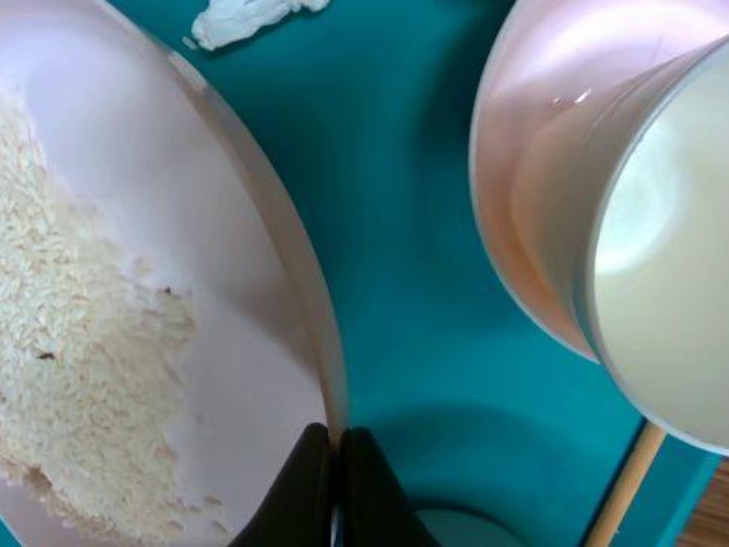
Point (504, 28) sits 0.14 m from the camera.
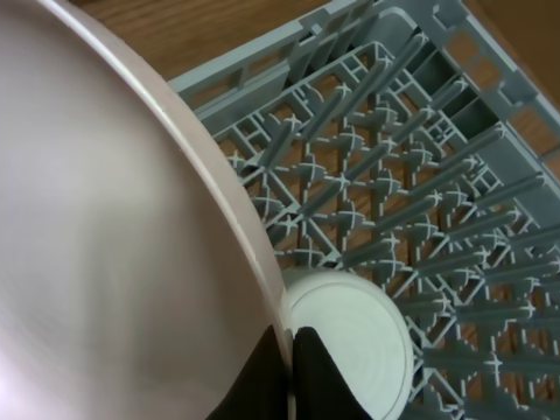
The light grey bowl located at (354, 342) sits 0.21 m from the camera.
